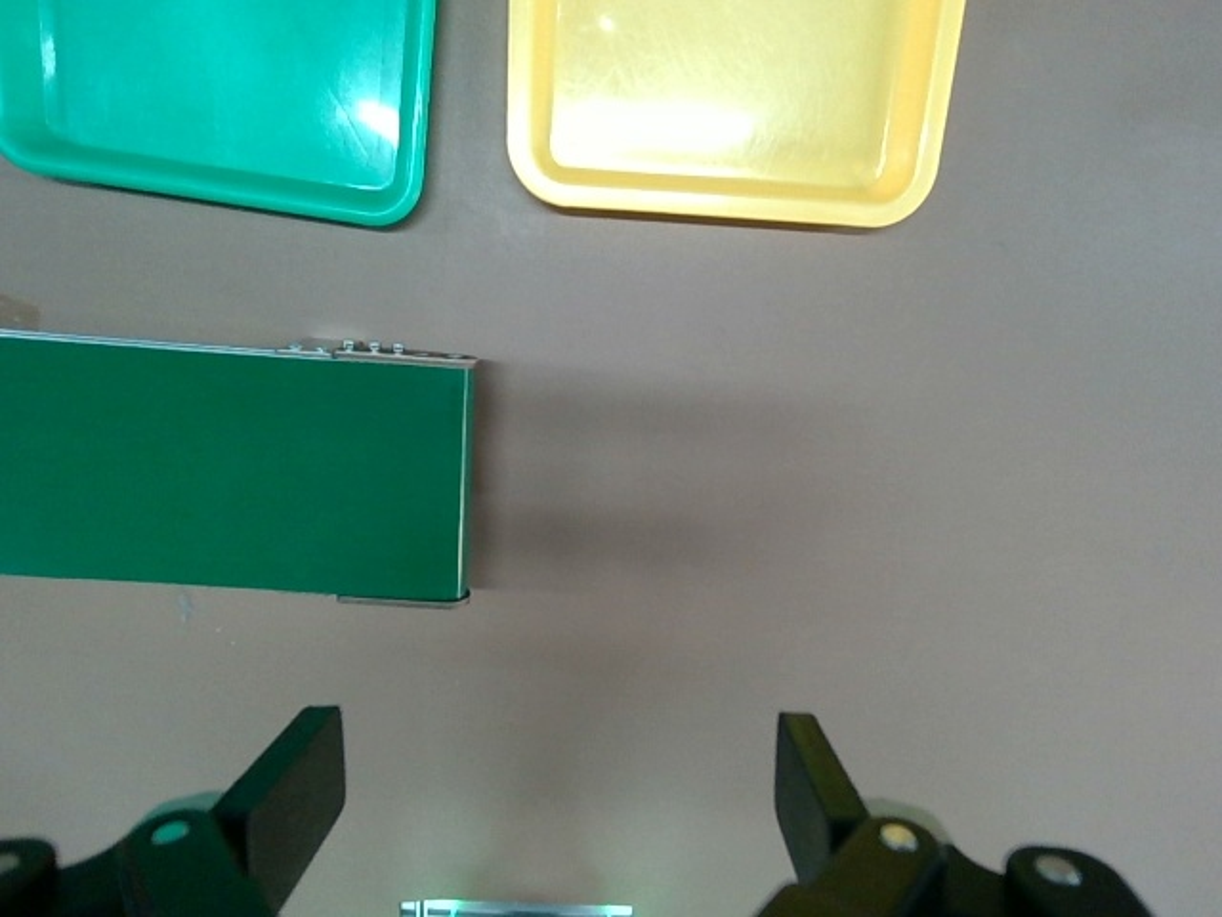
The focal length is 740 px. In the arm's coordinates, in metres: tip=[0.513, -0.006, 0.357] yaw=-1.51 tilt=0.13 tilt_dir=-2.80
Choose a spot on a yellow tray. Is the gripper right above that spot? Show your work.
Yellow tray: at (736, 109)
Spot straight below the gripper: (575, 423)
Error right in the image ≈ 0.104 m
Error up in the image ≈ 0.200 m
Image right, in the arm's axes = (cos(yaw), sin(yaw)) = (cos(-1.51), sin(-1.51)) = (0.061, -0.998)
Image up, in the arm's axes = (-sin(yaw), cos(yaw)) = (0.998, 0.061)
Move = error right * image right + error up * image up = 0.104 * (0.061, -0.998) + 0.200 * (0.998, 0.061) = (0.206, -0.092) m
Target = tip + move = (0.513, -0.006) + (0.206, -0.092) = (0.719, -0.098) m
Length of the move = sqrt(0.206^2 + (-0.092)^2) = 0.226 m
Lined up (within 0.02 m)? 0.226 >= 0.02, so no
